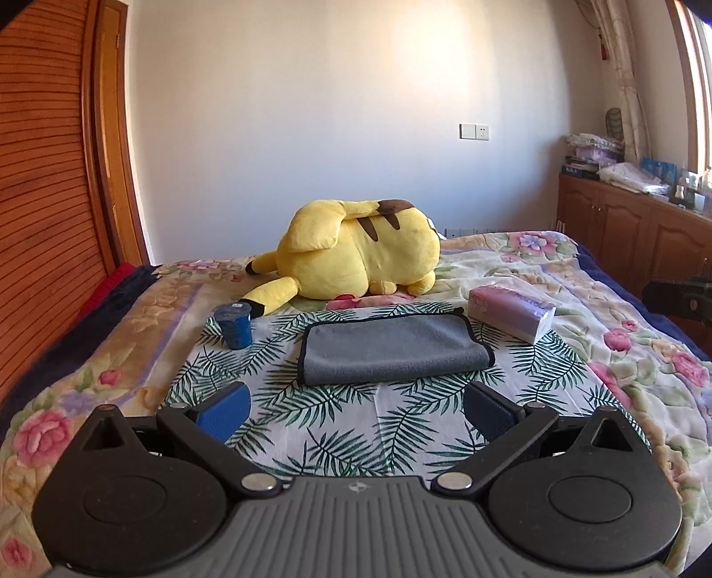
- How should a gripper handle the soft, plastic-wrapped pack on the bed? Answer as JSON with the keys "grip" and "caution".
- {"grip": "close gently across the narrow sides", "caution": "avoid crushing or tearing the wrapper"}
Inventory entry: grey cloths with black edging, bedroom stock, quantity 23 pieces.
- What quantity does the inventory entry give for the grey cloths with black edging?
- The inventory entry gives a quantity of 23 pieces.
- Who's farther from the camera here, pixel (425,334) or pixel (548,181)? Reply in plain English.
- Pixel (548,181) is farther.
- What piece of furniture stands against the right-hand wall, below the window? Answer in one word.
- Cabinet
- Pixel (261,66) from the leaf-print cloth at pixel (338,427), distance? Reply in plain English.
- That's roughly 171.4 centimeters.
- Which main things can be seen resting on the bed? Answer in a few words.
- Plush toy, cup, folded grey cloth, plastic-wrapped pack, leaf-print cloth
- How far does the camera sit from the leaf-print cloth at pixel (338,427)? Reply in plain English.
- Approximately 39.2 centimeters.
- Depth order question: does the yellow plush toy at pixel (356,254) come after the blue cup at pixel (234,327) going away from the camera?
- Yes
